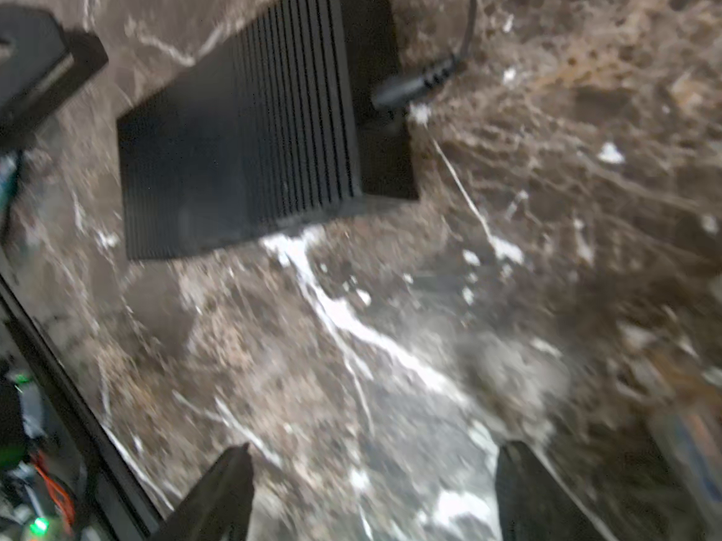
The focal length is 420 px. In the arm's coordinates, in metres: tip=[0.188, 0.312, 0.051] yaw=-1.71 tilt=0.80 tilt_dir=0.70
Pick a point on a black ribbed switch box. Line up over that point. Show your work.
Black ribbed switch box: at (259, 149)
Where the gripper would land: (452, 412)
Offset right in the image ≈ -0.056 m
Offset up in the image ≈ 0.077 m
Image right, in the arm's axes = (cos(yaw), sin(yaw)) = (cos(-1.71), sin(-1.71)) = (-0.139, -0.990)
Image up, in the arm's axes = (-sin(yaw), cos(yaw)) = (0.990, -0.139)
Move = offset right × image right + offset up × image up = -0.056 × (-0.139, -0.990) + 0.077 × (0.990, -0.139) = (0.084, 0.045) m
Goal = tip + move = (0.188, 0.312) + (0.084, 0.045) = (0.272, 0.357) m
Length of the move = √(0.084² + 0.045²) = 0.095 m
Lined up before moving (within 0.02 m)? 0.095 ≥ 0.02, so no
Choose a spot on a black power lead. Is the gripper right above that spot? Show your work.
Black power lead: at (404, 87)
Where the gripper would land: (452, 412)
Offset right in the image ≈ -0.005 m
Offset up in the image ≈ 0.089 m
Image right, in the arm's axes = (cos(yaw), sin(yaw)) = (cos(-1.71), sin(-1.71)) = (-0.139, -0.990)
Image up, in the arm's axes = (-sin(yaw), cos(yaw)) = (0.990, -0.139)
Move = offset right × image right + offset up × image up = -0.005 × (-0.139, -0.990) + 0.089 × (0.990, -0.139) = (0.089, -0.007) m
Goal = tip + move = (0.188, 0.312) + (0.089, -0.007) = (0.277, 0.305) m
Length of the move = √(0.089² + (-0.007)²) = 0.089 m
Lined up (within 0.02 m)? 0.089 ≥ 0.02, so no
